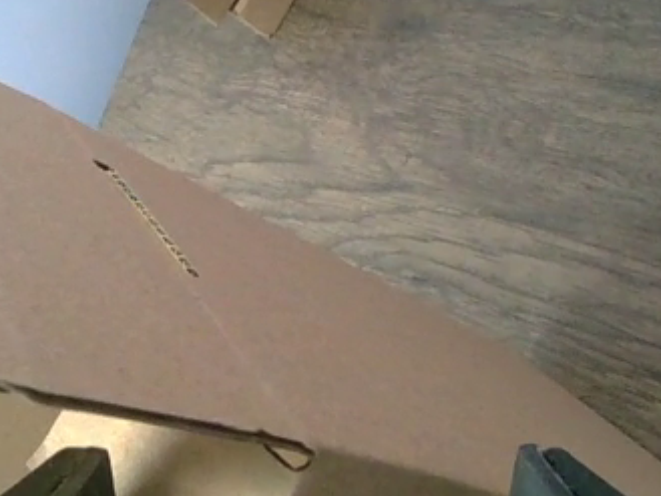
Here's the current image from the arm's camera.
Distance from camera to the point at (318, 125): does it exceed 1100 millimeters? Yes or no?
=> No
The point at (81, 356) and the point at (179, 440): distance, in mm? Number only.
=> 27
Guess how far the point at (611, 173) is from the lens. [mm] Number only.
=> 308
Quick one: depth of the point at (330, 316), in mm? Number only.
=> 155
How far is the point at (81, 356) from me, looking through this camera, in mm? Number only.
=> 77
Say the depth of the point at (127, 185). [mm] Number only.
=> 155
